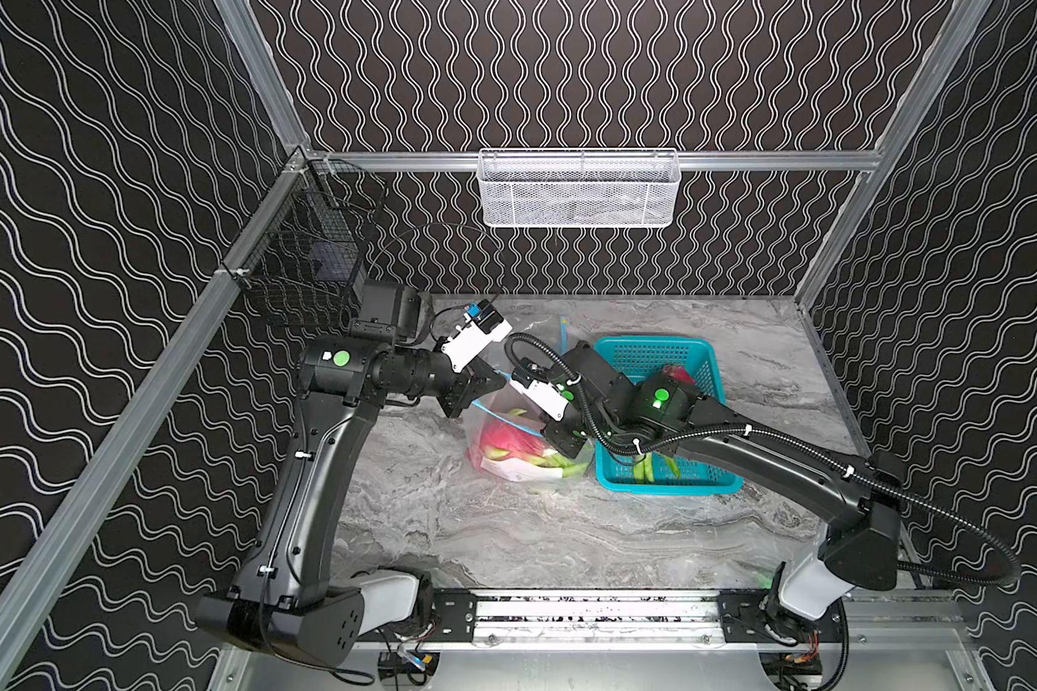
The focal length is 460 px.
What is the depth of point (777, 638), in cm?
73.2
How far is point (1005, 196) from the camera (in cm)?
68.1
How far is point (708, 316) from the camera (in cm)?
119.7
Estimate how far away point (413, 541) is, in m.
0.84
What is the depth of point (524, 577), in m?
0.81
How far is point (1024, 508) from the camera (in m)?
0.65
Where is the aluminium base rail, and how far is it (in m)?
(542, 620), 0.771 m
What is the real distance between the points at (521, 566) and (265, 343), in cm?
62.3
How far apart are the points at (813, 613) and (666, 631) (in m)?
0.24
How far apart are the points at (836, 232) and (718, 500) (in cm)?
69.2
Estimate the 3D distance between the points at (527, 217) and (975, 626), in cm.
103.6
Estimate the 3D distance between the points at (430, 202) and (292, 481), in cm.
79.6
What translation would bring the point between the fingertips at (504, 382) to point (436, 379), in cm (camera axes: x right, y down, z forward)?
-6.9, -1.2, -10.6
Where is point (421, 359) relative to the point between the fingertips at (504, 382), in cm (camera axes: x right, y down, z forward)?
-8.5, -3.7, -11.6
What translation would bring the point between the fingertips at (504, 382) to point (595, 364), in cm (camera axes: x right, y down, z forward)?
12.3, -3.2, -14.0
